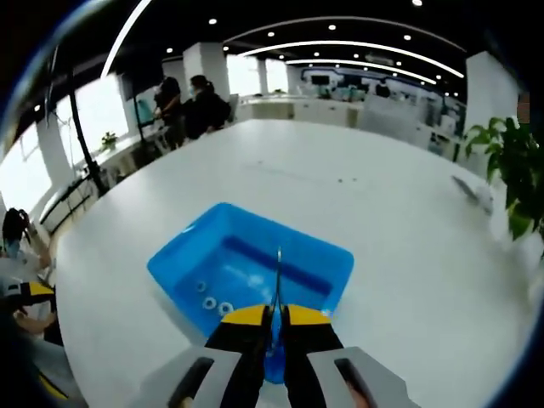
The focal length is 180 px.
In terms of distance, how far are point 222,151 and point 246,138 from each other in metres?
0.14

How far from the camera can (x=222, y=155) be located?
1.656 ft

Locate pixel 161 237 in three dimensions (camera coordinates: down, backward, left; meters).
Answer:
(0.034, -0.252, 0.185)

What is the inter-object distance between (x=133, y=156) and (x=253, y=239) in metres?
2.76

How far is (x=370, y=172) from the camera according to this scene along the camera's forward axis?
375 millimetres

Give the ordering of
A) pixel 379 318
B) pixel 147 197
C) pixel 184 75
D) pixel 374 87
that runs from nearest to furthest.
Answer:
pixel 379 318 → pixel 147 197 → pixel 184 75 → pixel 374 87

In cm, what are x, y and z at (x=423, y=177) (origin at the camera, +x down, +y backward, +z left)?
(-10.9, -36.1, -40.9)

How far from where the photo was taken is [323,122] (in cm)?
214.6

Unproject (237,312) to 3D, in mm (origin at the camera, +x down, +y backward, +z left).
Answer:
(53, -89, 21)

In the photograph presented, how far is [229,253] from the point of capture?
0.22 m

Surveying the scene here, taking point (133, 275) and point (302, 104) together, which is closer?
point (133, 275)

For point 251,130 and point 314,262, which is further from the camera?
point 251,130

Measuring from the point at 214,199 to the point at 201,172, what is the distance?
0.476ft

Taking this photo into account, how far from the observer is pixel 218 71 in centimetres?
277.0

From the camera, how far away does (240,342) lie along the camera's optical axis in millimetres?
62

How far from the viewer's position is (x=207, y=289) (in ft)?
0.59

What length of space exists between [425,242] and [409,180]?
0.704 feet

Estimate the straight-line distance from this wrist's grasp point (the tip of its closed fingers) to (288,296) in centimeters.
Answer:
5.2

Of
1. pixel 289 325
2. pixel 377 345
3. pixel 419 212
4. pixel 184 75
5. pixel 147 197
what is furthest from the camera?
pixel 184 75

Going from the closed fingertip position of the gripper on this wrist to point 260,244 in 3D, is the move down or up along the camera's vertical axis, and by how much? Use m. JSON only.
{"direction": "up", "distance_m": 0.029}

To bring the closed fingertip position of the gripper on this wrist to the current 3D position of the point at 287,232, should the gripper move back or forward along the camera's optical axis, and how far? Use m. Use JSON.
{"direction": "forward", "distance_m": 0.051}

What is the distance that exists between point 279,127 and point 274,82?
543.7 centimetres

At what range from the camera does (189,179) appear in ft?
1.32

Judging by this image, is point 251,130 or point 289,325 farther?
point 251,130

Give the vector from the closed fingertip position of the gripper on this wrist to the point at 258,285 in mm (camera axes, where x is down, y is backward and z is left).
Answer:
(12, -59, 21)

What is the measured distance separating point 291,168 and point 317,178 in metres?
0.07

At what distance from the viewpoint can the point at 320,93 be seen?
3.89m
